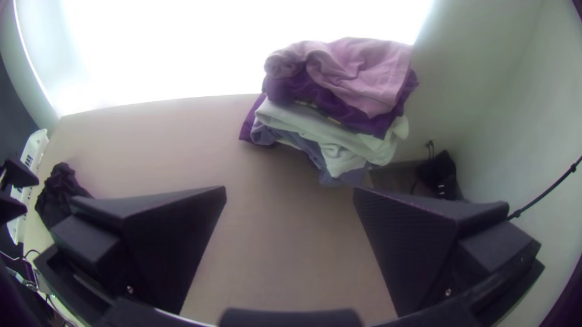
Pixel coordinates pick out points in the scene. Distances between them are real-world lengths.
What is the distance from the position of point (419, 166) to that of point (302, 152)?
131.7cm

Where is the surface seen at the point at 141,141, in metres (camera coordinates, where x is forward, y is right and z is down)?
(0.464, -0.411, 0.007)

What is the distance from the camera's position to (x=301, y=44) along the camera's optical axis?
0.33 m

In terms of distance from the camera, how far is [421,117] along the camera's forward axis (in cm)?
100.2

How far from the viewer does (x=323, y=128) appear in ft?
1.14

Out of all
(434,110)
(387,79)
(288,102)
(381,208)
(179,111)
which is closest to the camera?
(381,208)

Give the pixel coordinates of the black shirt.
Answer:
[59, 194]

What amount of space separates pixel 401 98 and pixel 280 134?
22.4cm

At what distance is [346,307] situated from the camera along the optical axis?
0.28 metres

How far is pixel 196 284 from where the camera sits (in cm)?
28.5

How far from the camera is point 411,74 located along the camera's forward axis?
31.8 centimetres

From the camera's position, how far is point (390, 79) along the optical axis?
278mm

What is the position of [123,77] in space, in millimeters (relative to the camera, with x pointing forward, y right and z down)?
(620, -687, -254)

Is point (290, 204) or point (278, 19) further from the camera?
point (278, 19)

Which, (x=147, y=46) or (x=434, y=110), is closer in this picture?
(x=147, y=46)

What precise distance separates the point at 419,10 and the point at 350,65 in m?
0.52

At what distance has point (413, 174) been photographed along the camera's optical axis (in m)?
1.37

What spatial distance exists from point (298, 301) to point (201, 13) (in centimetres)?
76.8
